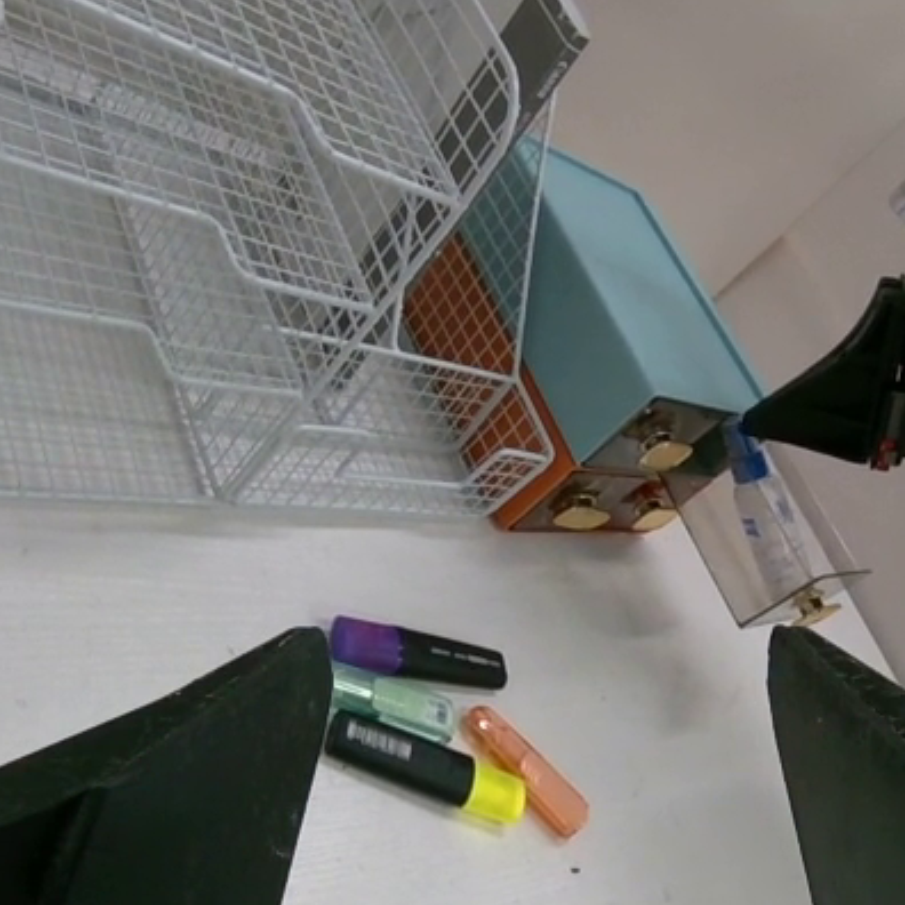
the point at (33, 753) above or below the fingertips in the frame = below
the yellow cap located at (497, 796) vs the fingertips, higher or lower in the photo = lower
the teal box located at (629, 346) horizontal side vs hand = right
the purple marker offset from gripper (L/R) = 3.4 inches to the left
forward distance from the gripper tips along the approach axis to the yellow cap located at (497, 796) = 4.0 inches
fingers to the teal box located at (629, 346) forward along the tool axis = 13.3 inches
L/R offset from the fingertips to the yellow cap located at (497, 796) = 1.3 inches to the left
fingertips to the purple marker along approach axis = 6.4 inches
